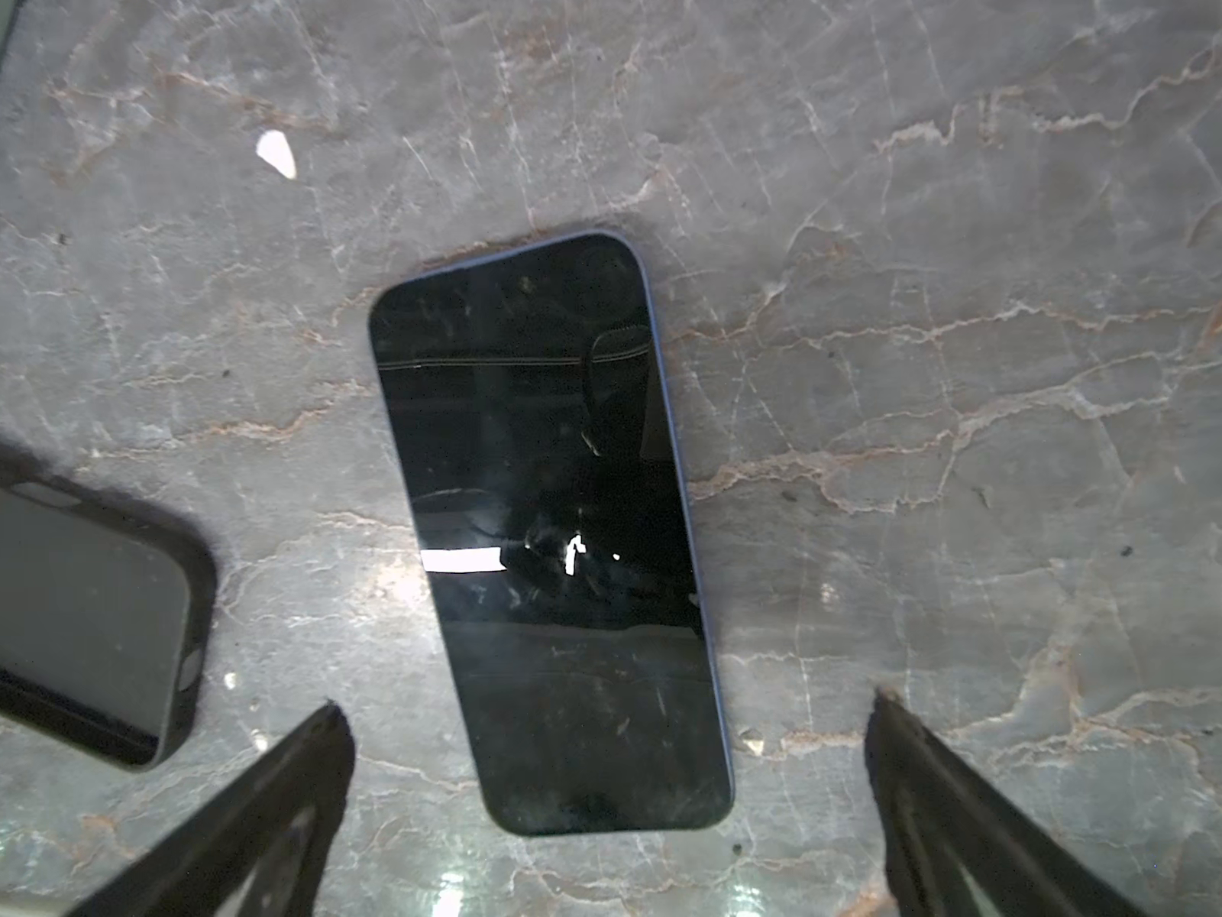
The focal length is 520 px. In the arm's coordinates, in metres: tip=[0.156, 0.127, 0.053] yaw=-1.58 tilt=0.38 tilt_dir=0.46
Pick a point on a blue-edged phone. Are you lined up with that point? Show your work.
Blue-edged phone: pixel (551, 539)
Where the gripper would land: (627, 628)
Gap right in the picture ≈ -0.019 m
Gap up in the picture ≈ 0.022 m
Picture right, in the arm's axes = (cos(yaw), sin(yaw)) = (cos(-1.58), sin(-1.58)) = (-0.009, -1.000)
Picture up, in the arm's axes = (-sin(yaw), cos(yaw)) = (1.000, -0.009)
Move = gap right × picture right + gap up × picture up = -0.019 × (-0.009, -1.000) + 0.022 × (1.000, -0.009) = (0.022, 0.019) m
Goal = tip + move = (0.156, 0.127) + (0.022, 0.019) = (0.178, 0.146) m
Length of the move = √(0.022² + 0.019²) = 0.029 m
Lined up (within 0.02 m)? 0.029 ≥ 0.02, so no
